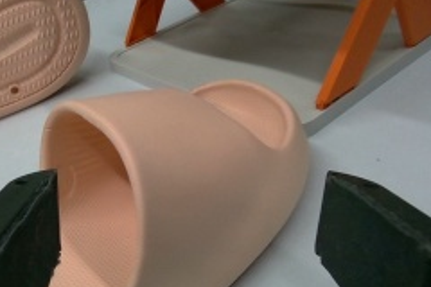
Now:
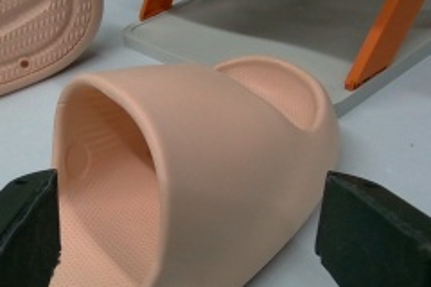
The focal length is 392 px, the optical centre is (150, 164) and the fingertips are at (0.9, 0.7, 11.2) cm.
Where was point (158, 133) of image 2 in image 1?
[134, 154]
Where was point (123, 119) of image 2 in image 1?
[104, 142]
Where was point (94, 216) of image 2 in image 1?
[79, 233]
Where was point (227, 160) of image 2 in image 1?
[199, 177]
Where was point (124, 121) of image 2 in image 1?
[106, 144]
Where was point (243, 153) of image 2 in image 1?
[215, 170]
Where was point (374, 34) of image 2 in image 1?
[340, 57]
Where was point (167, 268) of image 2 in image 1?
[146, 277]
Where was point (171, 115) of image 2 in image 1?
[146, 138]
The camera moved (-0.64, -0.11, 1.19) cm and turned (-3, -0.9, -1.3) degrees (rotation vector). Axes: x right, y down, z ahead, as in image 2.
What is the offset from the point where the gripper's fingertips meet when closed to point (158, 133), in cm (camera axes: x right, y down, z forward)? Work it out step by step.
Match in image 1: (134, 154)
Lens distortion: small
Corrected for the turn = (134, 154) rotated by (3, 0.9, 1.3) degrees = (141, 133)
Shift in x = 141 − 158 = -17 px
Pixels from centre = 141 − 150 = -9 px
Depth = (focal length × move right − pixels from centre × move ahead) ÷ shift = (392 × (-0.64) − (-9) × 1.19) ÷ (-17) = (-250.88 − (-10.71)) ÷ (-17) = -240.17 ÷ (-17) = 14.1 cm
Right of the camera = (x − centre x) × depth ÷ focal length = (158 − 150) × 14.1 ÷ 392 = 0.3 cm
Down from the camera = (y − centre y) × depth ÷ focal length = (133 − 164) × 14.1 ÷ 392 = -1.1 cm
Offset = (right, down, depth) − fingertips = (0.3, -1.1, 14.1) − (0.9, 0.7, 11.2) = (-0.6, -1.8, 2.9) cm
Would the fingertips close on that exact spot? no
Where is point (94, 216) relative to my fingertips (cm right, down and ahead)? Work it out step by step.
Match in image 1: (79, 233)
Lens distortion: small
Corrected for the turn = (79, 233) rotated by (3, 0.9, 1.3) degrees = (85, 210)
Shift in x = 85 − 94 = -9 px, too small to triangulate
Depth by eye ≈ 19.3 cm
Right of the camera = (x − centre x) × depth ÷ focal length = (94 − 150) × 19.3 ÷ 392 = -2.8 cm
Down from the camera = (y − centre y) × depth ÷ focal length = (216 − 164) × 19.3 ÷ 392 = 2.6 cm
Offset = (right, down, depth) − fingertips = (-2.8, 2.6, 19.3) − (0.9, 0.7, 11.2) = (-3.7, 1.9, 8.1) cm
Would the fingertips close on that exact spot? no
